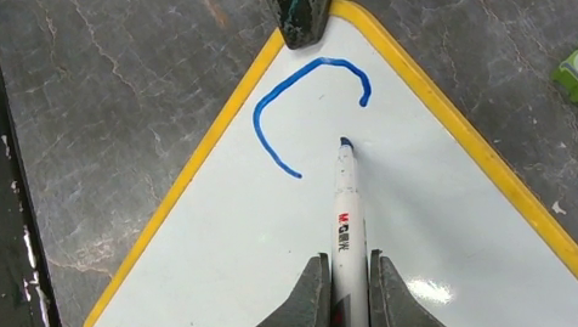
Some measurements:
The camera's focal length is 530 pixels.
* **distance camera to the surface at 22,0:** 43.5cm
* **farthest of the surface at 211,92 and the surface at 321,319:** the surface at 211,92
* **camera depth of the surface at 34,15:** 43.1cm
* **the surface at 268,192 camera range:** 21.9cm
